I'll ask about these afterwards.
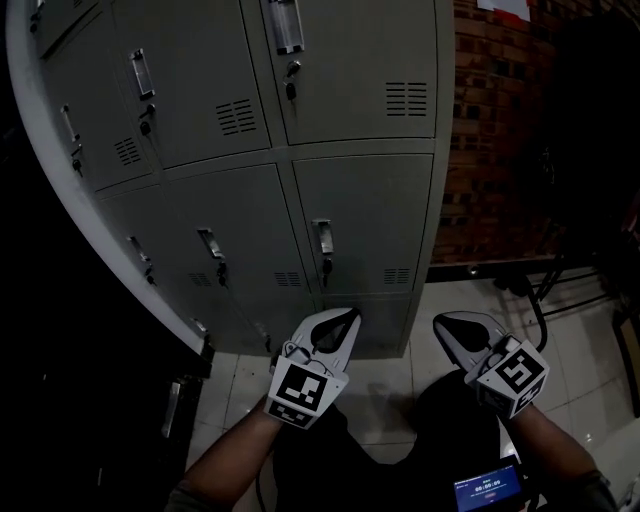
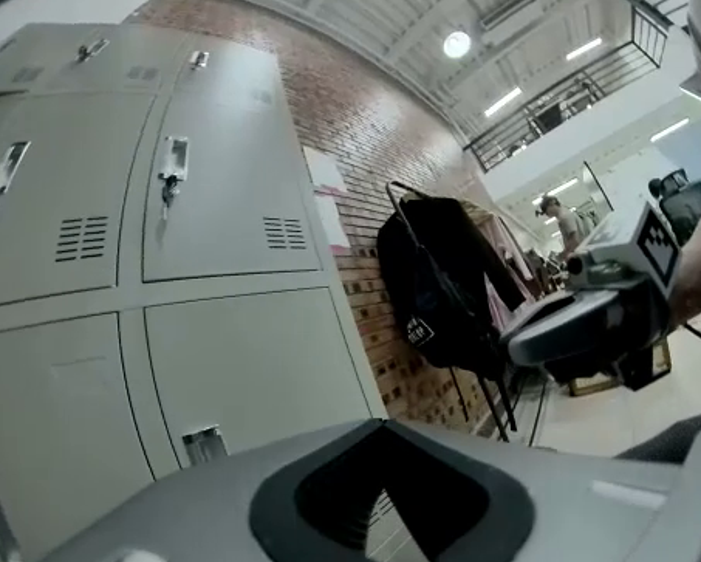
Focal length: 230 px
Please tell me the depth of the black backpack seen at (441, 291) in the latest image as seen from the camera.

785 millimeters.

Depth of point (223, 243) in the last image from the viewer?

320 millimeters.

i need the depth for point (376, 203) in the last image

1377 millimeters.

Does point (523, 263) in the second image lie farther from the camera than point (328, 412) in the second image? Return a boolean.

True

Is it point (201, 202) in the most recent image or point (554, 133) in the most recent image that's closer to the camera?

Point (201, 202) in the most recent image.

